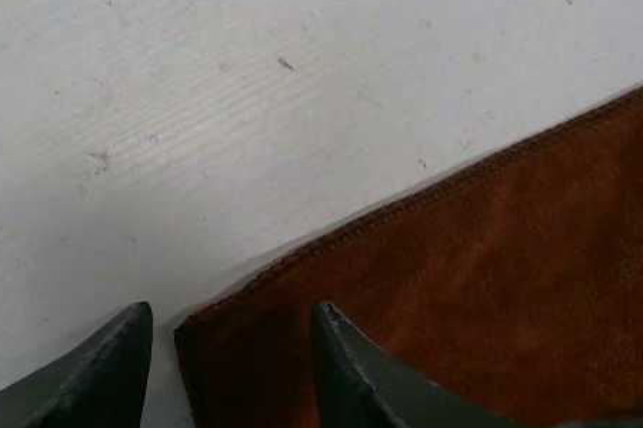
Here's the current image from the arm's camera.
Compared with the jaws, the rust-brown towel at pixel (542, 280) is off to the right.
Moving straight along its axis, the tool tip reaches the level of the rust-brown towel after 0.026 metres.
